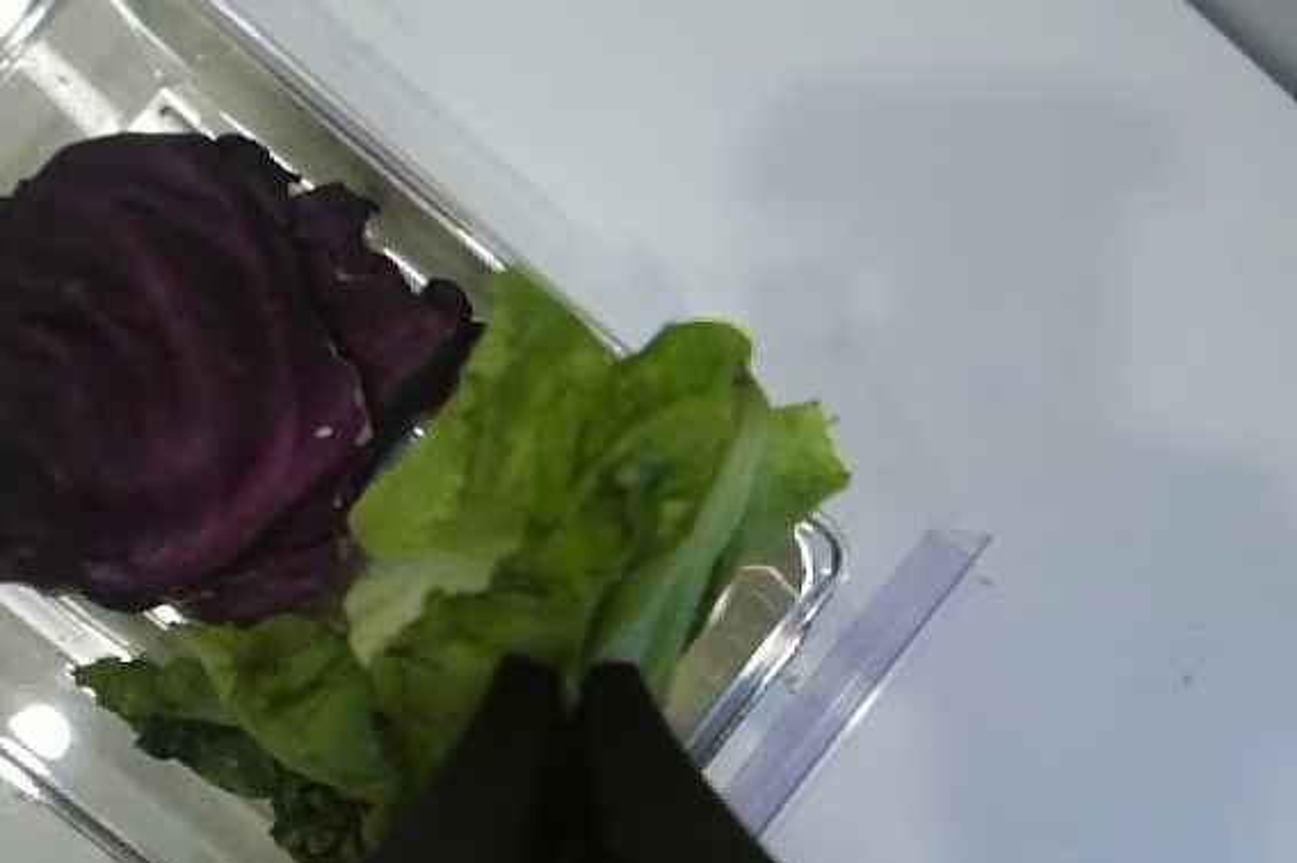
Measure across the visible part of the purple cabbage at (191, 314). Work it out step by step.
True size ≈ 10.2 cm
Endpoints: (37, 584), (277, 167)
Size in pixels = √((277 - 37)² + (584 - 167)²) = 481 px
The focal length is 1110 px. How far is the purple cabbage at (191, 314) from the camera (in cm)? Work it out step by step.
Distance = focal length × true size / size in pixels = 1110 × 10.2 / 481 = 23.5 cm
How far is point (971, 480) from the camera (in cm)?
28.5
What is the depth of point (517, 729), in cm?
9.9
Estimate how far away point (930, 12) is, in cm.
28.9
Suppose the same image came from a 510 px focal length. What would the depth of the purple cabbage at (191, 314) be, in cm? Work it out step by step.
Distance = focal length × true size / size in pixels = 510 × 10.2 / 481 = 10.8 cm
